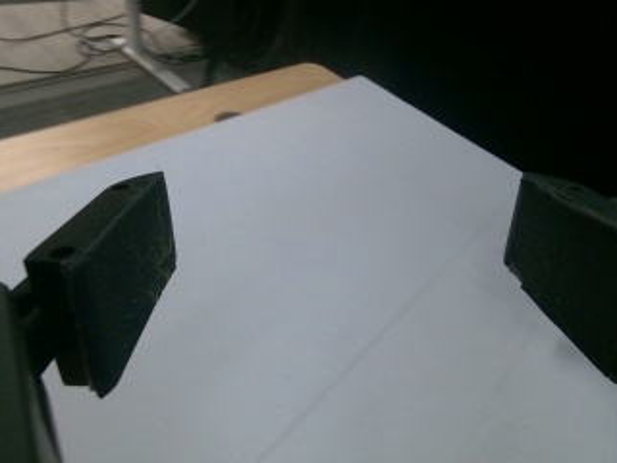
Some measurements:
I'm wondering how far the point at <454, 80> is from the point at <496, 269>. Measure in millimeters. Use a full sentence. Answer: As the crow flies, the point at <496, 269> to the point at <454, 80> is 1036 millimeters.
What's nearer the camera in this picture, the point at <490, 81> or the point at <170, 29>? Use a full sentence. Answer: Of the point at <490, 81> and the point at <170, 29>, the lower depth value goes to the point at <490, 81>.
Between the point at <496, 269> and the point at <454, 80>, which is further from where the shot was taken? Use a full sentence. Answer: Of the point at <454, 80> and the point at <496, 269>, the one sitting further away is the point at <454, 80>.
Please estimate how far the point at <321, 425> lies from the point at <170, 29>. Measure in millimeters. Use a full sentence. Answer: The estimated distance from the point at <170, 29> to the point at <321, 425> is 2472 millimeters.
The point at <85, 157> closer than 300 millimeters to the lens? (yes/no) Answer: No.
Is the point at <321, 425> farther from the camera than the point at <58, 91>, or is it the other way around? Use a full sentence. Answer: Between the point at <321, 425> and the point at <58, 91>, the object deeper in the scene is the point at <58, 91>.
